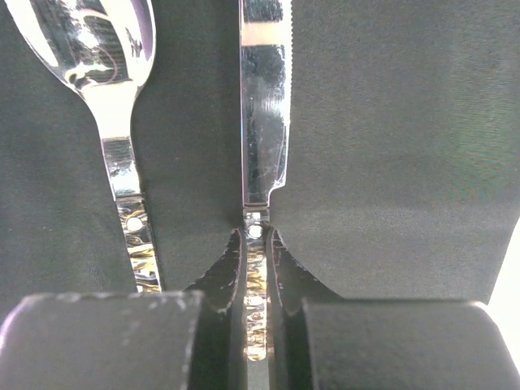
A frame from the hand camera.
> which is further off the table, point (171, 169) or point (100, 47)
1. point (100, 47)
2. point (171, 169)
1
